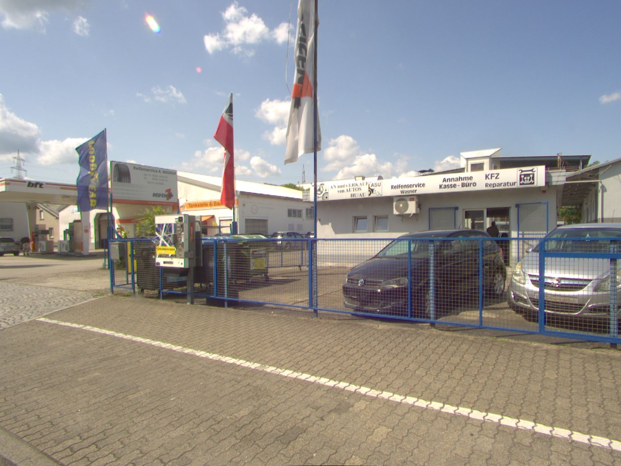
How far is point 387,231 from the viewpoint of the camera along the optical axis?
616 inches

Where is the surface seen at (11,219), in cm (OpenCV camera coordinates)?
(-3864, -166, 5143)

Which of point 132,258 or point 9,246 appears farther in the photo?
point 9,246

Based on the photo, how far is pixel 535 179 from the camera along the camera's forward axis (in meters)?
11.8

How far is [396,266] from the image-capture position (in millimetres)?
5515

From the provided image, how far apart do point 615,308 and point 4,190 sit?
103 feet

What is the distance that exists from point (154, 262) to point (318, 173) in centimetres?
472

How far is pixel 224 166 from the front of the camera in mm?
13216

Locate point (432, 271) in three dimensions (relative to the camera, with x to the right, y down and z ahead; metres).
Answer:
(1.69, 0.51, 5.16)

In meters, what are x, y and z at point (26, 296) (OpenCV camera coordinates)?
(-6.86, 1.48, 9.56)

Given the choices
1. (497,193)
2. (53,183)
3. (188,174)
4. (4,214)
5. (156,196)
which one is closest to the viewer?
(156,196)

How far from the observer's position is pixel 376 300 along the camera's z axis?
612 cm

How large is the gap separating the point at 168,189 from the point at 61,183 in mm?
21091

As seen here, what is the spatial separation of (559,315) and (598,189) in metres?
31.9

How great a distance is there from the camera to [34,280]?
510 inches

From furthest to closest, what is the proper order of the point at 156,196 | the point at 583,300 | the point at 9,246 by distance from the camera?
1. the point at 9,246
2. the point at 156,196
3. the point at 583,300

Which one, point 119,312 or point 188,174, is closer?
point 119,312

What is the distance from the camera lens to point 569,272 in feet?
16.7

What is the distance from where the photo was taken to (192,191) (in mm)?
33497

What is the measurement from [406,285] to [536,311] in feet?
6.04

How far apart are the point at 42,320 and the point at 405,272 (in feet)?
20.6

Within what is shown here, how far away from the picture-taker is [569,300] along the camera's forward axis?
496cm
